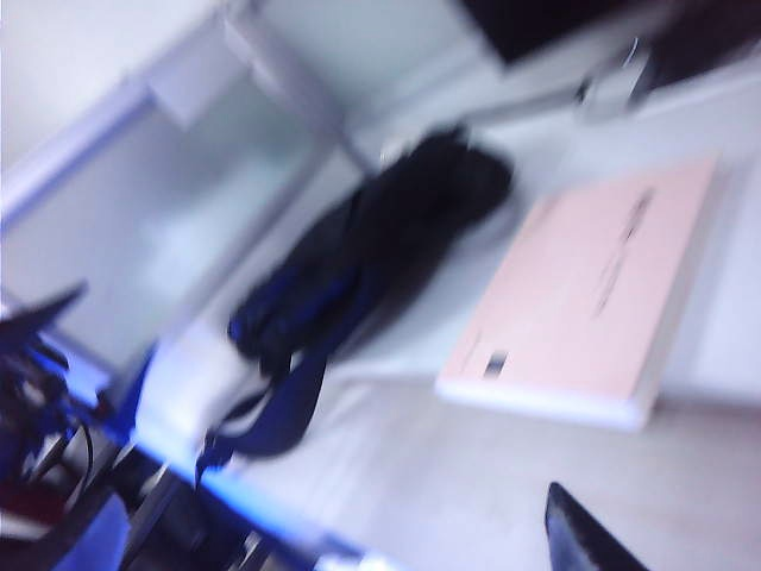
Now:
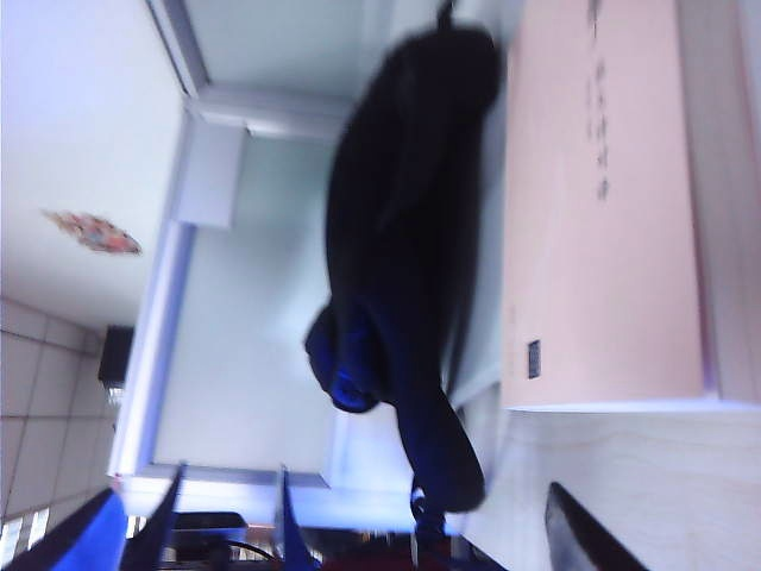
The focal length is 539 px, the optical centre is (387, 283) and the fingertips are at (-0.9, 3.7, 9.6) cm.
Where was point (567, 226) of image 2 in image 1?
[558, 314]
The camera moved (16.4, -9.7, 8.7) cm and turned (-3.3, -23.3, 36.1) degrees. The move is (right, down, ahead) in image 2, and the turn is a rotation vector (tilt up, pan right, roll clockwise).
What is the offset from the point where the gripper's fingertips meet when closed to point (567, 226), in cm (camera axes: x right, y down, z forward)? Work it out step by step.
In image 1: (558, 314)
Lens distortion: small
With the camera's turn undone = (558, 314) rotated by (3.3, 23.3, -36.1) degrees = (807, 75)
Shift in x = 807 - 567 = 240 px
Pixels from centre = 807 - 387 = 420 px
Depth = (focal length * move right - pixels from centre * move ahead) / shift = (539 * 16.4 - 420 * 8.7) / 240 = (8839.6 - 3654) / 240 = 5185.6 / 240 = 21.6 cm
Right of the camera = (x - centre x) * depth / focal length = (567 - 387) * 21.6 / 539 = 7.2 cm
Down from the camera = (y - centre y) * depth / focal length = (226 - 283) * 21.6 / 539 = -2.3 cm
Offset = (right, down, depth) - fingertips = (7.2, -2.3, 21.6) - (-0.9, 3.7, 9.6) = (8.1, -6.0, 12.0) cm
Would closing now pinch that exact spot? no
